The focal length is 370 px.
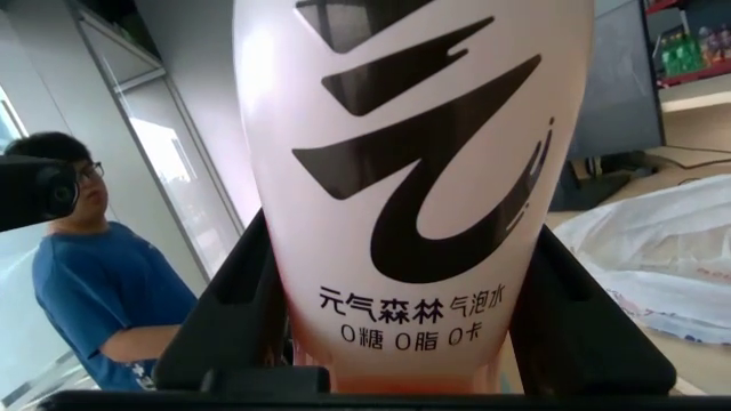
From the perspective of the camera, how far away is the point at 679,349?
0.37m

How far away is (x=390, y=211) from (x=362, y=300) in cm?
1.9

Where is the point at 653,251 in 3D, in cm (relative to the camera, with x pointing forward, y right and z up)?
(53.3, 41.3, -6.7)

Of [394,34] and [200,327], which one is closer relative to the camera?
[394,34]

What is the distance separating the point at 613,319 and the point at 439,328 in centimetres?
3.4

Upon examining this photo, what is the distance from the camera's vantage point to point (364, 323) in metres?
0.07

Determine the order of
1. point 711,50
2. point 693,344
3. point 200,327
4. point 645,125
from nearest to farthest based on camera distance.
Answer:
point 200,327 → point 693,344 → point 645,125 → point 711,50

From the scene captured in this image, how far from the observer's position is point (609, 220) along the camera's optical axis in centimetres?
55.8

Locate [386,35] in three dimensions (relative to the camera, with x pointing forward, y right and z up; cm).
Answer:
(4.9, 0.3, 2.2)

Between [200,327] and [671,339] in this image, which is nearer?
[200,327]

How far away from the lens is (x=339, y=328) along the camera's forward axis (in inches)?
2.93

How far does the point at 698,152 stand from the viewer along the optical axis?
2.424 ft

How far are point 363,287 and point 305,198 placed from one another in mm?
19

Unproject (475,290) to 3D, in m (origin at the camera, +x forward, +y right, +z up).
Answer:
(0.070, 0.021, -0.016)

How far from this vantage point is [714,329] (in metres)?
0.35

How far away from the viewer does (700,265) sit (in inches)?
18.47

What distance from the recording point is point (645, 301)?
39.9 centimetres

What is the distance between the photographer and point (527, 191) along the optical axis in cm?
6.3

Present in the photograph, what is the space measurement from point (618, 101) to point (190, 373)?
853 millimetres

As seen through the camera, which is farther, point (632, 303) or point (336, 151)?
point (632, 303)

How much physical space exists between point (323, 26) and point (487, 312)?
0.199ft

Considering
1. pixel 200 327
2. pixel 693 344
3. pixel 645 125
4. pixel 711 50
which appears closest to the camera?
pixel 200 327

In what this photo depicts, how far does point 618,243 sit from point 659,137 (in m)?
0.28
